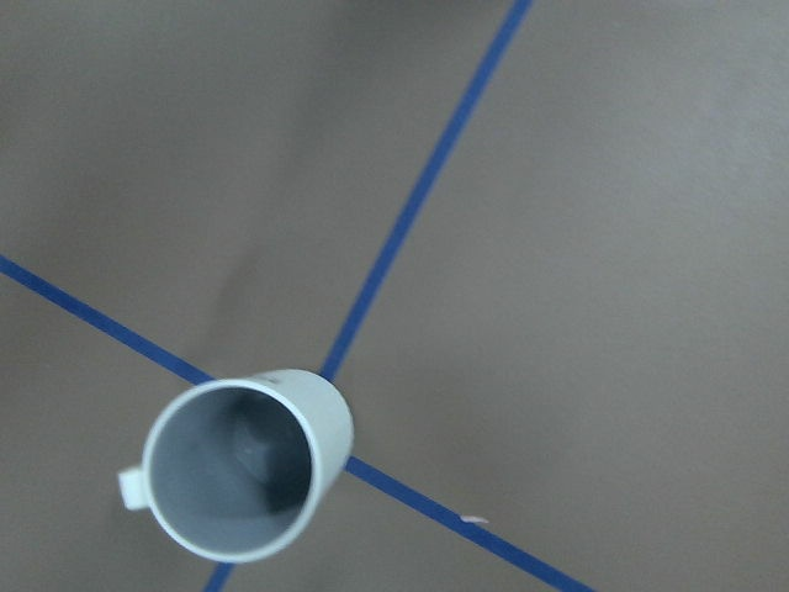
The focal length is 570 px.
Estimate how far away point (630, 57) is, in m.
0.339
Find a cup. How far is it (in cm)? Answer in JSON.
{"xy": [244, 453], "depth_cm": 34.5}
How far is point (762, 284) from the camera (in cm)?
32.4
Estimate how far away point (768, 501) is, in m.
0.318
